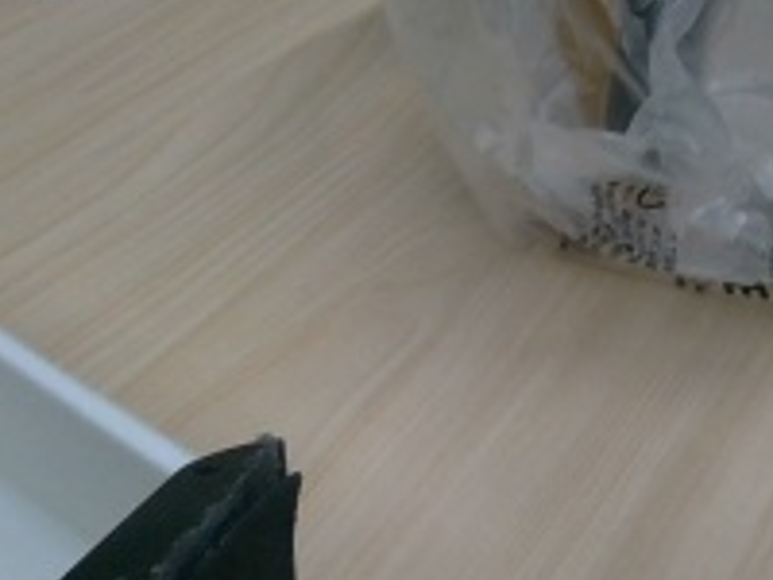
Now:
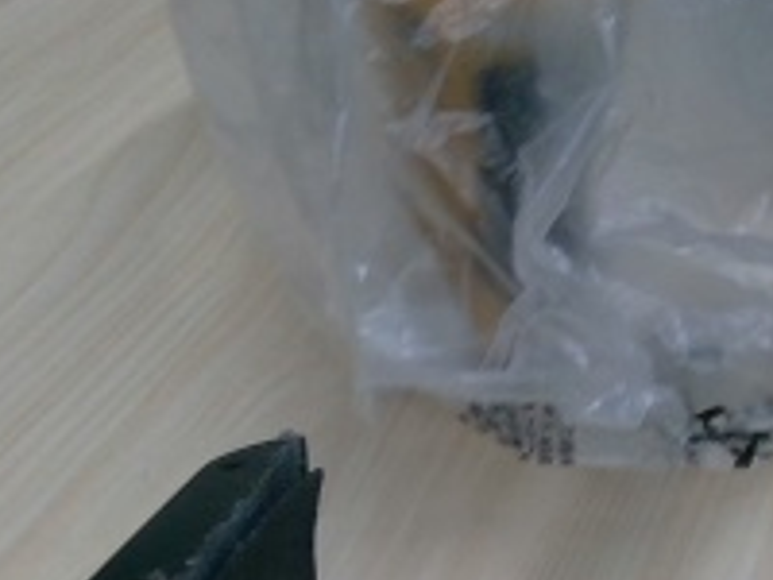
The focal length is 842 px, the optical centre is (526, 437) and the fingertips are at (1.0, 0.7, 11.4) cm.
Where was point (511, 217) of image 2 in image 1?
[649, 38]
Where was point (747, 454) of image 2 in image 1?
out of view
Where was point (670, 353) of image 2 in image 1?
[762, 190]
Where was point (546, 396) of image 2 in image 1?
[664, 178]
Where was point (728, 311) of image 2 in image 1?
out of view
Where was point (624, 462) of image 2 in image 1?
[717, 273]
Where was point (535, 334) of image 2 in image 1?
[660, 126]
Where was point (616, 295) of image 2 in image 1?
[724, 133]
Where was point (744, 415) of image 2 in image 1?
out of view
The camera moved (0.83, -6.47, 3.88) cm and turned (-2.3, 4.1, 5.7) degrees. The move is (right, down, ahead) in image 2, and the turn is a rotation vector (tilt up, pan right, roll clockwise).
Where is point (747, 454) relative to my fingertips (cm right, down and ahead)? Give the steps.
In image 1: out of view, so can't triangulate
Depth by eye ≈ 19.8 cm
Right of the camera = (x - centre x) * depth / focal length = (747 - 526) * 19.8 / 842 = 5.2 cm
Down from the camera = (y - centre y) * depth / focal length = (454 - 437) * 19.8 / 842 = 0.4 cm
From the fingertips = (right, down, depth) - fingertips = (5.2, 0.4, 19.8) - (1.0, 0.7, 11.4) = (4.2, -0.3, 8.4) cm
Between the fingers? no
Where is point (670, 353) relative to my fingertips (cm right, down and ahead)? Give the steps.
In image 1: (762, 190)
Lens distortion: small
Corrected for the turn = (762, 190) rotated by (2.3, -4.1, -5.7) degrees = (674, 138)
Parallax in y = 138 - 353 = -215 px
Pixels from centre = 138 - 437 = -299 px
Depth = (focal length * move down - pixels from centre * move ahead) / parallax = (842 * (-6.47) - (-299) * 3.88) / (-215) = (-5447.74 - (-1160.12)) / (-215) = -4287.62 / (-215) = 19.9 cm
Right of the camera = (x - centre x) * depth / focal length = (670 - 526) * 19.9 / 842 = 3.4 cm
Down from the camera = (y - centre y) * depth / focal length = (353 - 437) * 19.9 / 842 = -2.0 cm
From the fingertips = (right, down, depth) - fingertips = (3.4, -2.0, 19.9) - (1.0, 0.7, 11.4) = (2.4, -2.7, 8.5) cm
Between the fingers? no
